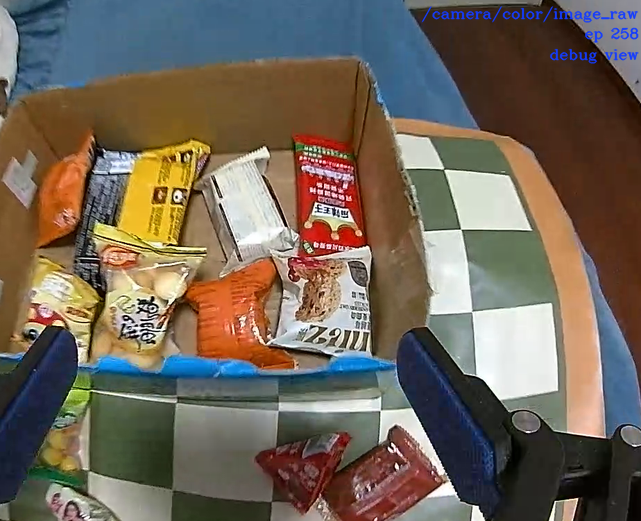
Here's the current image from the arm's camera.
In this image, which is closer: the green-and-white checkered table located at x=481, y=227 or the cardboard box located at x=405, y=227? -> the cardboard box
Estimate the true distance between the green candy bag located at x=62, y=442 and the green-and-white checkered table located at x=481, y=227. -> about 41.2 cm
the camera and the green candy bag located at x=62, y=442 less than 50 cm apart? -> yes
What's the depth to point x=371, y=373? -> about 24.1 cm
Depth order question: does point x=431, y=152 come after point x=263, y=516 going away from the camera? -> yes
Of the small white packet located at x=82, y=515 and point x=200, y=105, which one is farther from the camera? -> point x=200, y=105
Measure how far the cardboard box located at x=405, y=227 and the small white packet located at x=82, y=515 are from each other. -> about 33.4 cm
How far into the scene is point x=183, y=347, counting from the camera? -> about 32.8 cm
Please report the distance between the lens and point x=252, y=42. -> about 98.1 cm
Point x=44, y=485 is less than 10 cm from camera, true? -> no
